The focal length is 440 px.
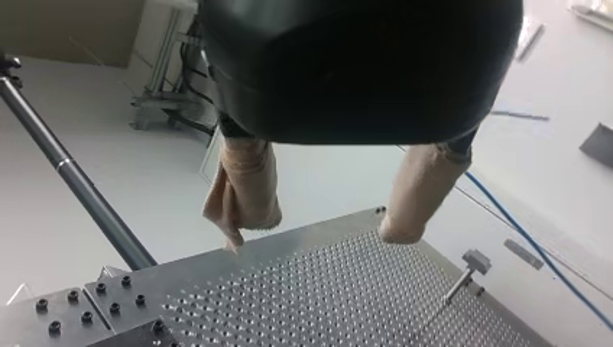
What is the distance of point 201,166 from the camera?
209.4 cm

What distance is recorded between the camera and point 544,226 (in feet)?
4.346

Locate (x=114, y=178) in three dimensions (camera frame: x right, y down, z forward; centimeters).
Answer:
(-77.8, -3.4, 174.4)

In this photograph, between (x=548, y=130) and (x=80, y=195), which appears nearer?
(x=80, y=195)

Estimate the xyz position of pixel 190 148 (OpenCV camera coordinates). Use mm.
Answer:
(-619, -199, 2242)

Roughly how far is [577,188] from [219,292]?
1150mm

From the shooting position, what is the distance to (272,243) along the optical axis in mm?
698

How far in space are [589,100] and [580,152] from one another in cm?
15.1

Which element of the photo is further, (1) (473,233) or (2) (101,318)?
(1) (473,233)

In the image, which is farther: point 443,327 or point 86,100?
point 86,100

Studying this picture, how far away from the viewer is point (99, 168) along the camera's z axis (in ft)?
5.742

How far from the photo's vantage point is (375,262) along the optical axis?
805 millimetres

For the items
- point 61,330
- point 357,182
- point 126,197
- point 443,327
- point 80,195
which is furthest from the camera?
point 126,197

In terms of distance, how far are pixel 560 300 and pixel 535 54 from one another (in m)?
0.734

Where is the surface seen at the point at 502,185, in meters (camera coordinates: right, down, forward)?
(0.611, -0.005, 1.410)

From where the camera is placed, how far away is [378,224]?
949mm

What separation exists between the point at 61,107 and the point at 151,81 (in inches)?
16.45

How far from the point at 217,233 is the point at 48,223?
1.930 feet

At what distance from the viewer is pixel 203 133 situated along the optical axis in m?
2.441

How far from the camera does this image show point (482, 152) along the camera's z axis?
1.436 meters

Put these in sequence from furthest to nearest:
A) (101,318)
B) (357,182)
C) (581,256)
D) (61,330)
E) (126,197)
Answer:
(126,197) > (357,182) > (581,256) > (101,318) > (61,330)

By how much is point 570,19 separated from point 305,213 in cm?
107.9

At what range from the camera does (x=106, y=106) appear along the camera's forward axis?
219.1 cm
